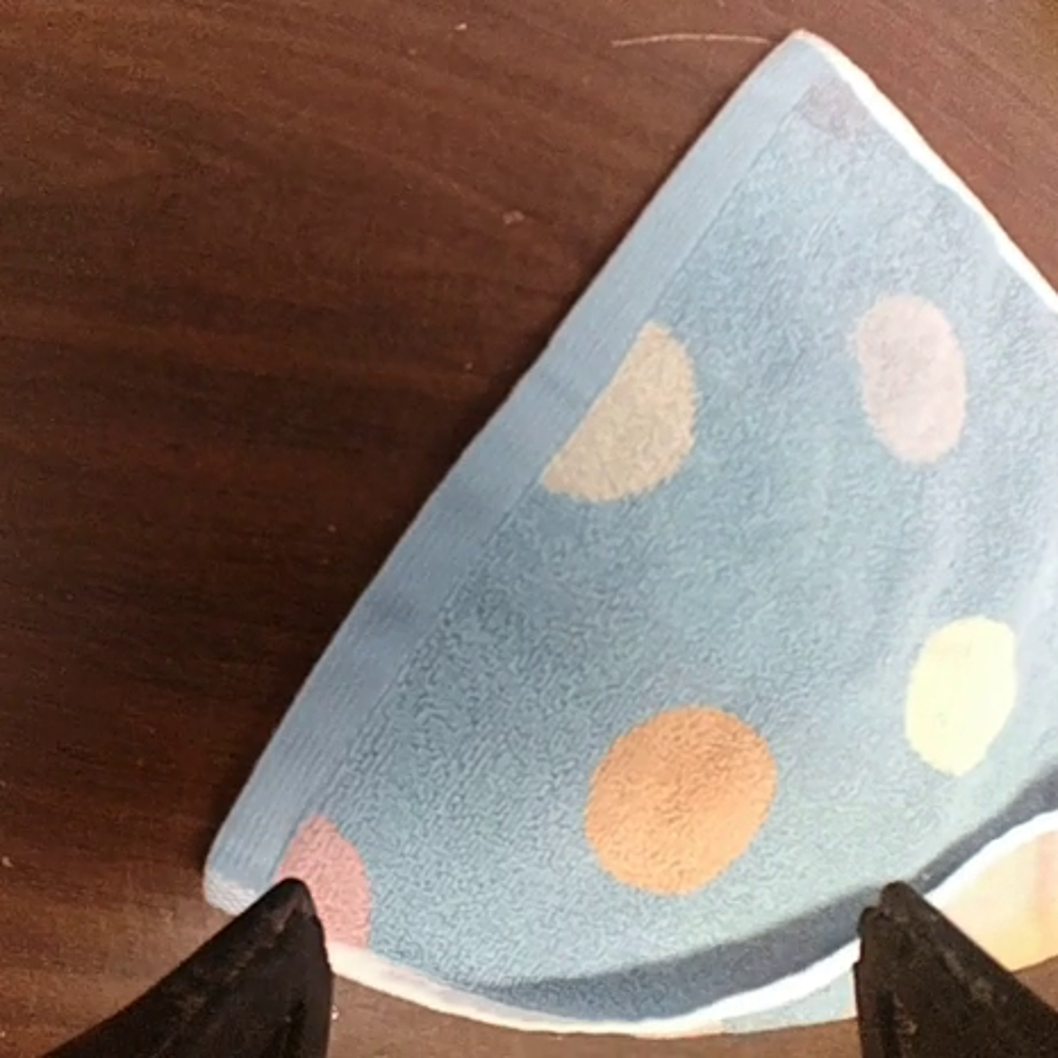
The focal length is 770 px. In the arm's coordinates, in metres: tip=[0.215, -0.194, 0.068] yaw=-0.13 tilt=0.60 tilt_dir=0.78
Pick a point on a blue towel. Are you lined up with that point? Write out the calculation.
Blue towel: pixel (817, 579)
Spot straight below the gripper: (482, 806)
Gap right in the image ~ 0.082 m
Gap up in the image ~ 0.045 m
Image right, in the arm's axes = (cos(yaw), sin(yaw)) = (cos(-0.13), sin(-0.13)) = (0.992, -0.130)
Image up, in the arm's axes = (-sin(yaw), cos(yaw)) = (0.130, 0.992)
Move = gap right * image right + gap up * image up = 0.082 * (0.992, -0.130) + 0.045 * (0.130, 0.992) = (0.087, 0.034) m
Target = tip + move = (0.215, -0.194) + (0.087, 0.034) = (0.302, -0.160) m
Length of the move = sqrt(0.087**2 + 0.034**2) = 0.093 m
Lined up (within 0.02 m)? 0.093 >= 0.02, so no
